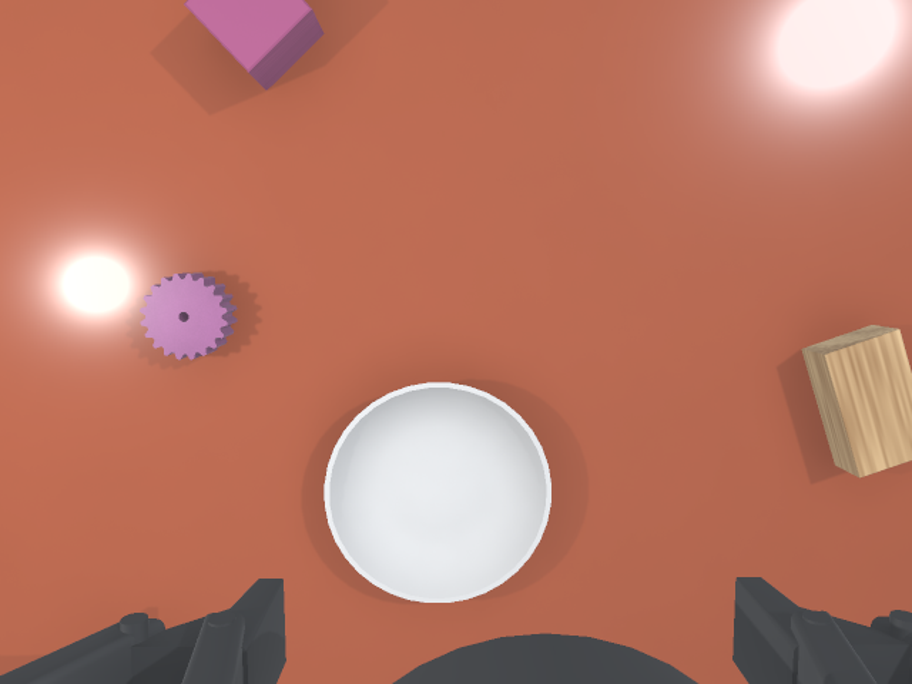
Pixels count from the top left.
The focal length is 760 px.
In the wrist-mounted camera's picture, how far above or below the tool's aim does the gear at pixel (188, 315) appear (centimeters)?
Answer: 3.9cm up
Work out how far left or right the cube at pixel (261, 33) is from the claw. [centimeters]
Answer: 11.2cm to the left
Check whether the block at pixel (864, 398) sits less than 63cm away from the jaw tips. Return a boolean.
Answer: true
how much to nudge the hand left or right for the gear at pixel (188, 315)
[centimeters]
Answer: 16.3cm to the left
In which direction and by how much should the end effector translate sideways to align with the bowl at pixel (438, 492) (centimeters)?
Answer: 2.3cm to the left
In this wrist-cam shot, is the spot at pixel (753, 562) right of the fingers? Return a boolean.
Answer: true
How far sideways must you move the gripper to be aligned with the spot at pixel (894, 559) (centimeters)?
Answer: 26.6cm to the right
